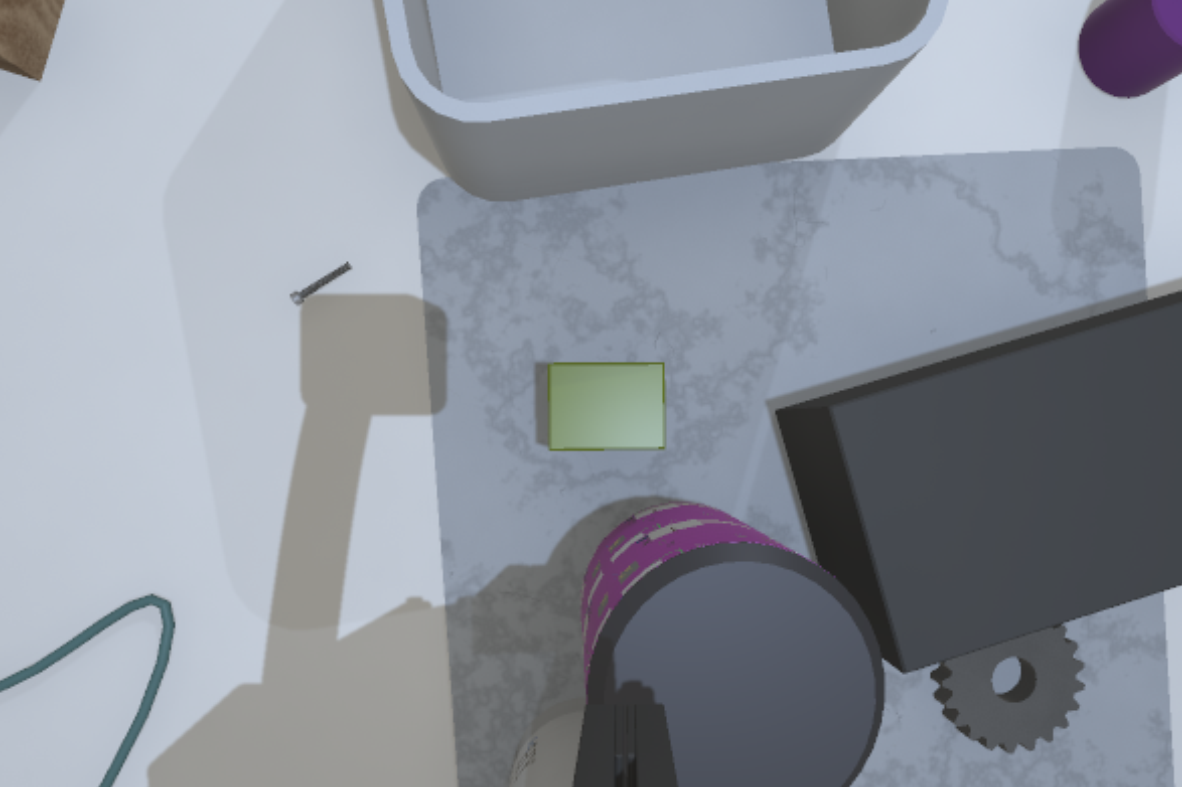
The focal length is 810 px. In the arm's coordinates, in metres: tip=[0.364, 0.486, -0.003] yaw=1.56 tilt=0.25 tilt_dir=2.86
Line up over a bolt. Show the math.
Bolt: pixel (319, 284)
Going straight down, the gripper lands at: (612, 683)
Offset right in the image: about -0.098 m
Offset up in the image: about 0.112 m
Image right, in the arm's axes = (cos(yaw), sin(yaw)) = (cos(1.56), sin(1.56)) = (0.011, 1.000)
Image up, in the arm's axes = (-sin(yaw), cos(yaw)) = (-1.000, 0.011)
Move = offset right * image right + offset up * image up = -0.098 * (0.011, 1.000) + 0.112 * (-1.000, 0.011) = (-0.113, -0.097) m
Target = tip + move = (0.364, 0.486) + (-0.113, -0.097) = (0.251, 0.389) m
Distance to move = sqrt((-0.113)^2 + (-0.097)^2) = 0.149 m
Lined up to begin with (within 0.02 m)? 0.149 >= 0.02, so no
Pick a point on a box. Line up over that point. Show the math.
Box: pixel (1044, 471)
Going straight down, the gripper lands at: (612, 683)
Offset right in the image: about 0.135 m
Offset up in the image: about 0.045 m
Image right, in the arm's axes = (cos(yaw), sin(yaw)) = (cos(1.56), sin(1.56)) = (0.011, 1.000)
Image up, in the arm's axes = (-sin(yaw), cos(yaw)) = (-1.000, 0.011)
Move = offset right * image right + offset up * image up = 0.135 * (0.011, 1.000) + 0.045 * (-1.000, 0.011) = (-0.044, 0.135) m
Target = tip + move = (0.364, 0.486) + (-0.044, 0.135) = (0.320, 0.621) m
Distance to move = sqrt((-0.044)^2 + 0.135^2) = 0.142 m
Lined up to begin with (within 0.02 m)? 0.142 >= 0.02, so no
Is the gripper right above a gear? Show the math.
Gear: pixel (1023, 701)
Going straight down, the gripper lands at: (612, 683)
Offset right in the image: about 0.159 m
Offset up in the image: about -0.043 m
Image right, in the arm's axes = (cos(yaw), sin(yaw)) = (cos(1.56), sin(1.56)) = (0.011, 1.000)
Image up, in the arm's axes = (-sin(yaw), cos(yaw)) = (-1.000, 0.011)
Move = offset right * image right + offset up * image up = 0.159 * (0.011, 1.000) + (-0.043) * (-1.000, 0.011) = (0.045, 0.159) m
Target = tip + move = (0.364, 0.486) + (0.045, 0.159) = (0.409, 0.645) m
Distance to move = sqrt(0.045^2 + 0.159^2) = 0.165 m
Lined up (within 0.02 m)? 0.165 >= 0.02, so no
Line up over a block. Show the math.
Block: pixel (605, 405)
Going straight down, the gripper lands at: (612, 683)
Offset right in the image: about 0.002 m
Offset up in the image: about 0.067 m
Image right, in the arm's axes = (cos(yaw), sin(yaw)) = (cos(1.56), sin(1.56)) = (0.011, 1.000)
Image up, in the arm's axes = (-sin(yaw), cos(yaw)) = (-1.000, 0.011)
Move = offset right * image right + offset up * image up = 0.002 * (0.011, 1.000) + 0.067 * (-1.000, 0.011) = (-0.067, 0.003) m
Target = tip + move = (0.364, 0.486) + (-0.067, 0.003) = (0.297, 0.489) m
Distance to move = sqrt((-0.067)^2 + 0.003^2) = 0.067 m
Lined up to begin with (within 0.02 m)? 0.067 >= 0.02, so no
